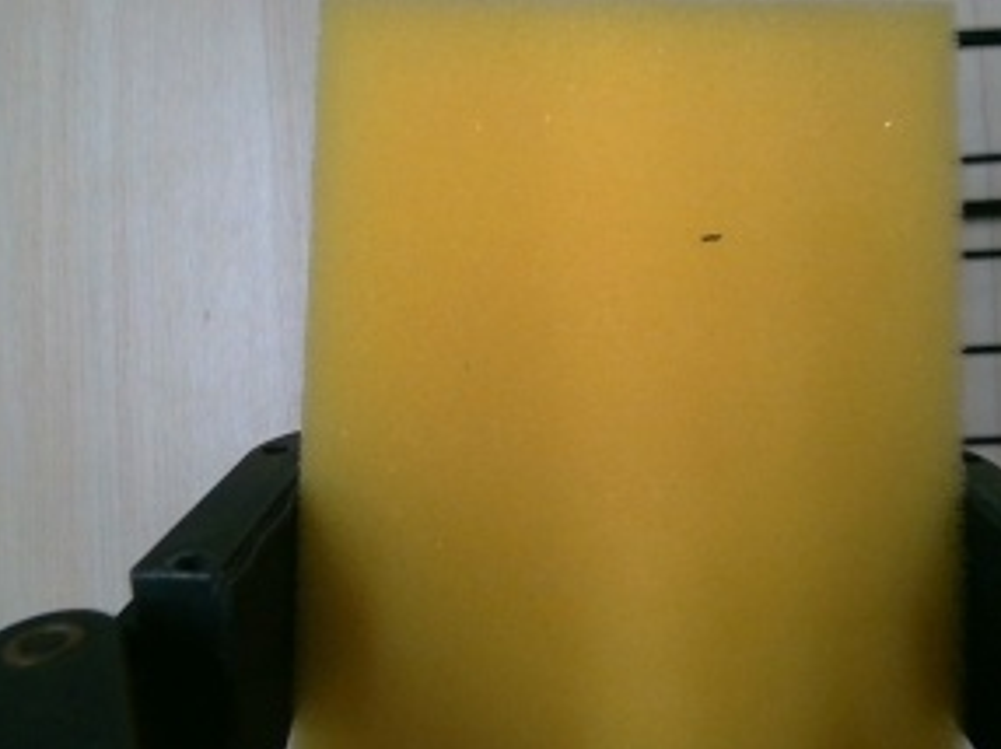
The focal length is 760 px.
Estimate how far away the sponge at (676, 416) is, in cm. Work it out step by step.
Actual size ≈ 6.9 cm
Endpoints: (306, 416), (957, 416)
Apparent size = 957 - 306 = 651 px
Distance = focal length × actual size / apparent size = 760 × 6.9 / 651 = 8.1 cm
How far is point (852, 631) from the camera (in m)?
0.08
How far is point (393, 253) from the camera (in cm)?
7.7
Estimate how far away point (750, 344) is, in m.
0.07
